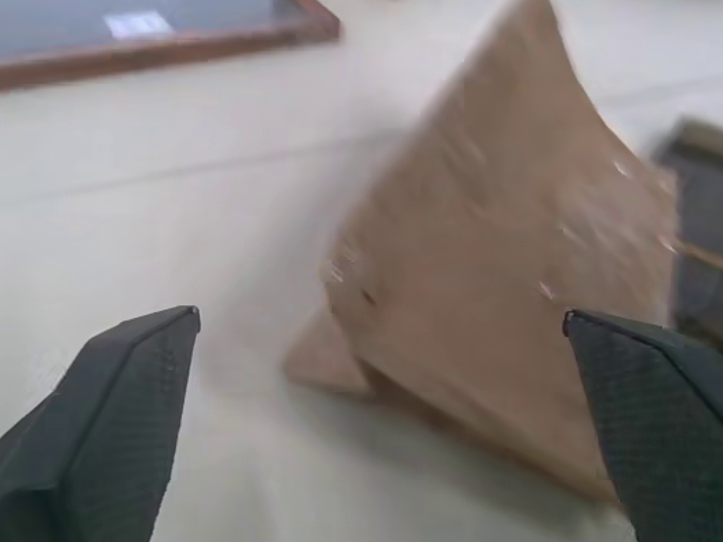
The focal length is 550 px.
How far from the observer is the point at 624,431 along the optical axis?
0.085m

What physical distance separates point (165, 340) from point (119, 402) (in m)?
0.020

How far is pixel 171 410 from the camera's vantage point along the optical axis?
8.5cm

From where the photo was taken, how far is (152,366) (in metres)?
0.077

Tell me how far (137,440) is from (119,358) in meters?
0.011

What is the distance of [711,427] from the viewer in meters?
0.066

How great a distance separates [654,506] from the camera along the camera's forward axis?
76 millimetres

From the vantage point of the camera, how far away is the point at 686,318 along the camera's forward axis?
0.789 feet

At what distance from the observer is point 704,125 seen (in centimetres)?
35.8

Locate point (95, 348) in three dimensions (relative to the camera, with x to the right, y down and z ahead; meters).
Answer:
(-0.037, 0.011, 0.073)

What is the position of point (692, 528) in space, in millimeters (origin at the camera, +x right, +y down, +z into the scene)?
(41, 32, 68)

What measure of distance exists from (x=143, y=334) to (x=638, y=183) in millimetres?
252

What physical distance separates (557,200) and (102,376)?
0.200 meters

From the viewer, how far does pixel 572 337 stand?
0.341ft

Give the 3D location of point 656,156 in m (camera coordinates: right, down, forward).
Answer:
(0.182, -0.071, 0.346)

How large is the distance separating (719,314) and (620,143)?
0.309ft

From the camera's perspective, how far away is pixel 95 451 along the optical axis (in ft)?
0.196

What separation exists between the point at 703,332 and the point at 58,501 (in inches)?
9.95
